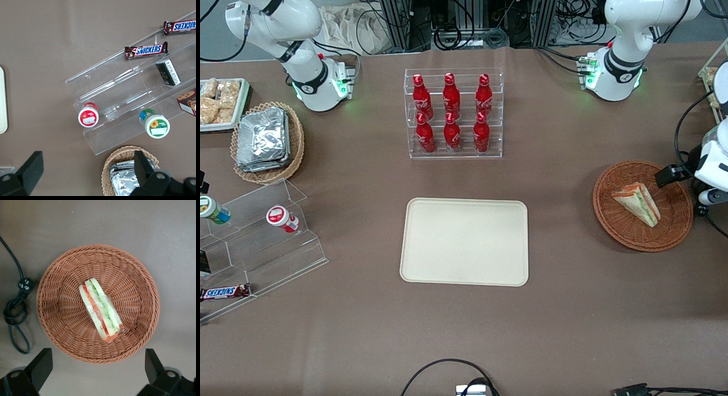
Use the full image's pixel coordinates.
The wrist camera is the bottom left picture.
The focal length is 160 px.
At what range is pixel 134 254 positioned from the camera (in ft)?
1.28

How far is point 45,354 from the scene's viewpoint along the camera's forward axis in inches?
5.38

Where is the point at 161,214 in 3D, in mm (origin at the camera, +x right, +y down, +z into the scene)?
(151, -196, 362)

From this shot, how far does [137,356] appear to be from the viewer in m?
0.45

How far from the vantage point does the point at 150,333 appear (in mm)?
369

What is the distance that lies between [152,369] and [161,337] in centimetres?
34.5

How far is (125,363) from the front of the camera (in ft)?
1.51

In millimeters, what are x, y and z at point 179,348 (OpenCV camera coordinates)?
(233, 146, 431)

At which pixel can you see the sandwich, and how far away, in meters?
[100, 310], 0.337 meters

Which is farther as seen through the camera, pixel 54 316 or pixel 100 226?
pixel 54 316

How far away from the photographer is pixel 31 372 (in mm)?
115

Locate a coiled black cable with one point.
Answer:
(17, 322)

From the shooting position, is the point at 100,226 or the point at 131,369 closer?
the point at 100,226

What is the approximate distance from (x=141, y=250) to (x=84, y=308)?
20.4cm

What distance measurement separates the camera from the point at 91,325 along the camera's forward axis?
0.43 metres

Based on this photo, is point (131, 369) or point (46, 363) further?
point (131, 369)

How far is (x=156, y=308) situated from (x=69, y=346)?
242mm

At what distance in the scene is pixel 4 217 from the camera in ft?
1.34

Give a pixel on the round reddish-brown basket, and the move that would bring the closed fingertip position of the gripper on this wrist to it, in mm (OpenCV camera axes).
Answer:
(61,281), offset (-94, -97, 249)

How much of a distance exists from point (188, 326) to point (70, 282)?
339 mm
